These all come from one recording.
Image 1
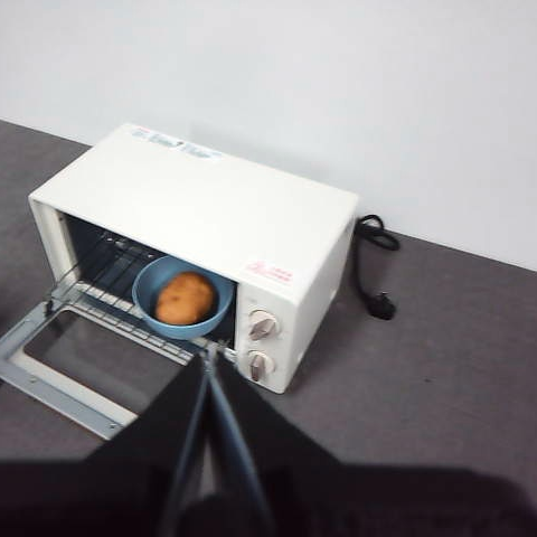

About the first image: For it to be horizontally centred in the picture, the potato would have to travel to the right.
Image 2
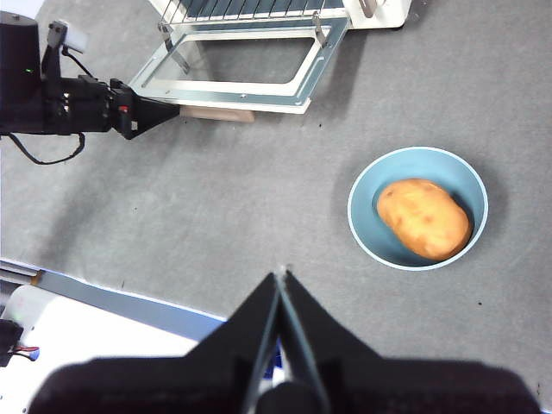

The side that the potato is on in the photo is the right.
